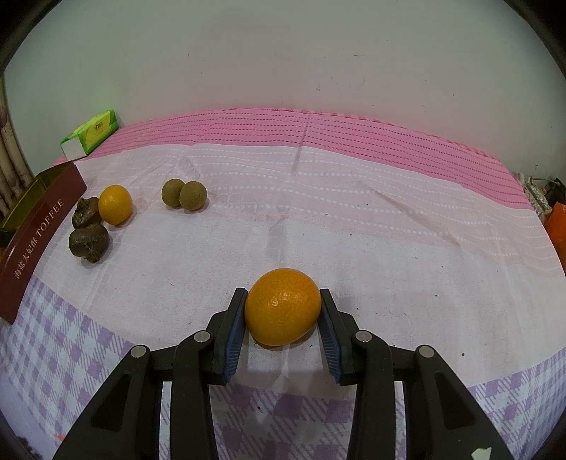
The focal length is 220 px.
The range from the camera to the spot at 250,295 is 10.3 cm.
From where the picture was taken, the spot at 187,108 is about 34.9 cm away.
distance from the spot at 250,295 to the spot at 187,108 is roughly 41.9 cm
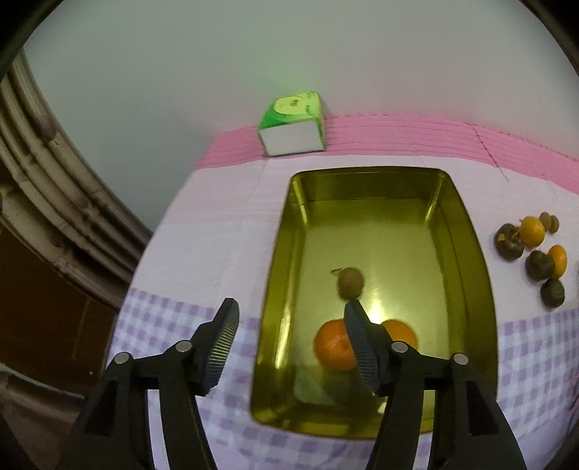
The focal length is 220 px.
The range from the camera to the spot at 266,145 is 33.1 cm.
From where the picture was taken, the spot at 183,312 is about 22.3 cm away.
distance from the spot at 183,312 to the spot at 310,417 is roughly 17.3 cm
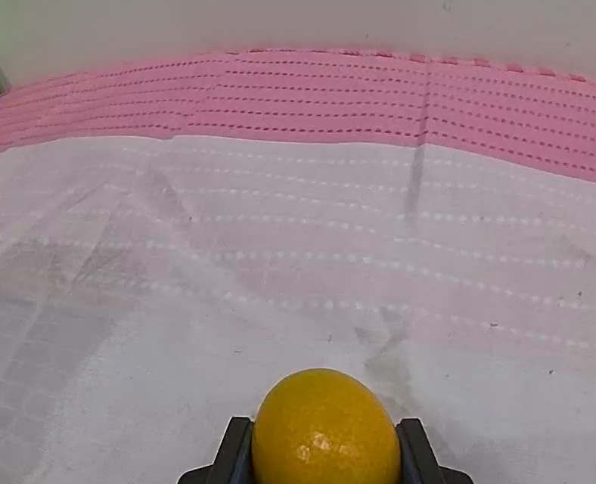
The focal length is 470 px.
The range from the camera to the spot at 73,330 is 16.4 cm.
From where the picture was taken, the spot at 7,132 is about 34.2 cm away.
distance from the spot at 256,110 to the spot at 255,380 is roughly 19.4 cm
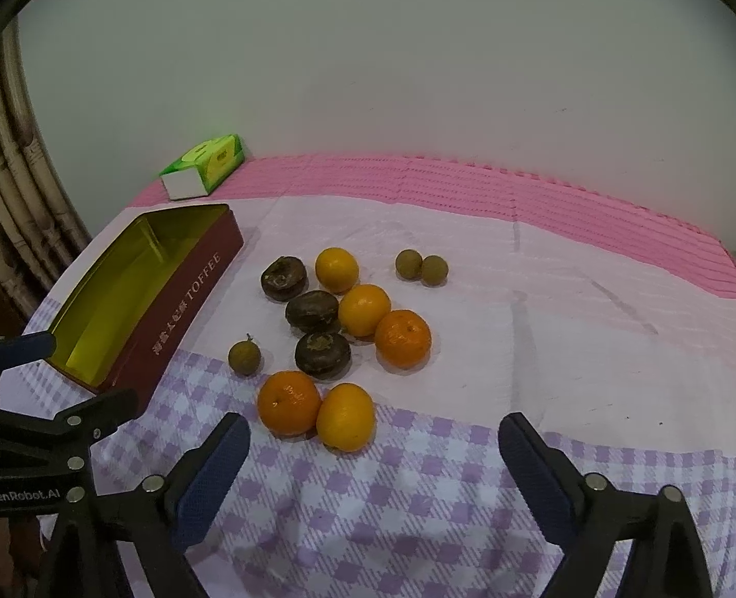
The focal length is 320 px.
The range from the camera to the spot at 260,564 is 12.9 cm.
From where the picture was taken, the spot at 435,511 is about 15.0 cm away.
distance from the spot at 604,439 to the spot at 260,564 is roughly 24.2 cm
